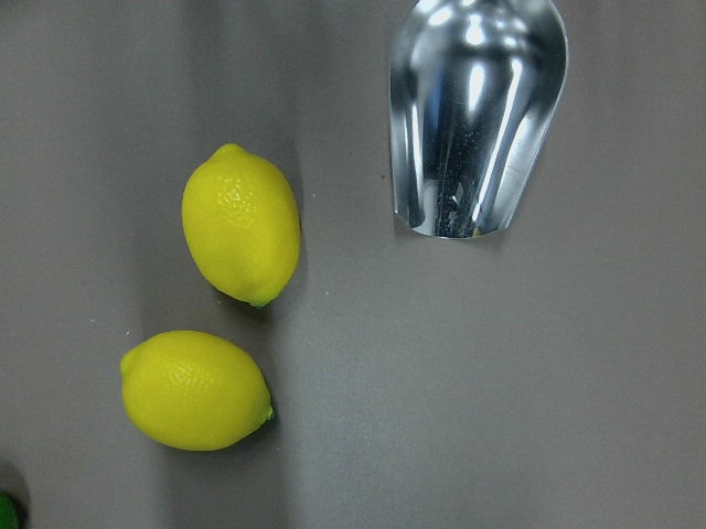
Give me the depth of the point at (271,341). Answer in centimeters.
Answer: Roughly 33.9 centimeters.
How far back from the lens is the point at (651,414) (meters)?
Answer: That's 0.342 meters.
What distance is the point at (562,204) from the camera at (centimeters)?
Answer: Roughly 32.6 centimeters.
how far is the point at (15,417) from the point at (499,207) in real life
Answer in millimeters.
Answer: I get 350 millimeters.
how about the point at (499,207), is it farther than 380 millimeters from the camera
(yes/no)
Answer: no
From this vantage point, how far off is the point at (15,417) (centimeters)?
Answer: The depth is 34.7 centimeters.
